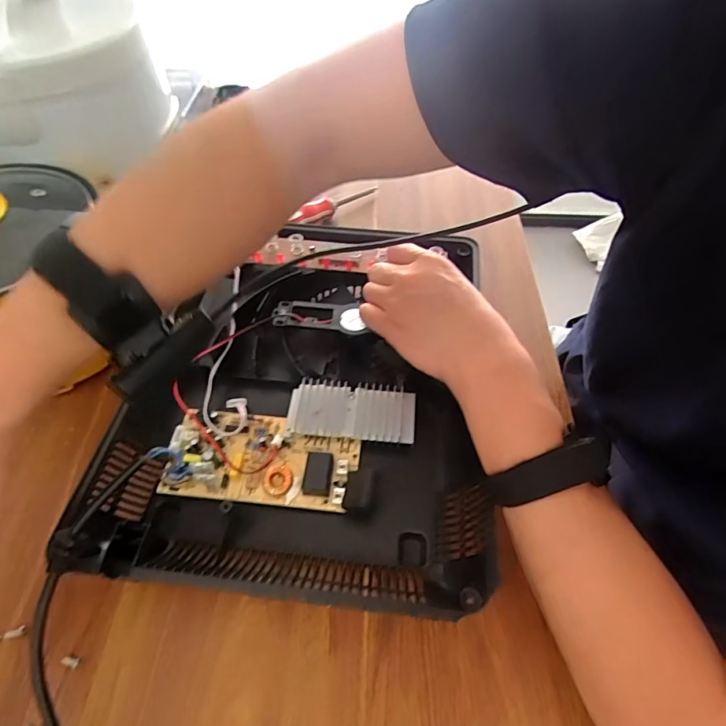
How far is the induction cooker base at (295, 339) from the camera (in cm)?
37.9
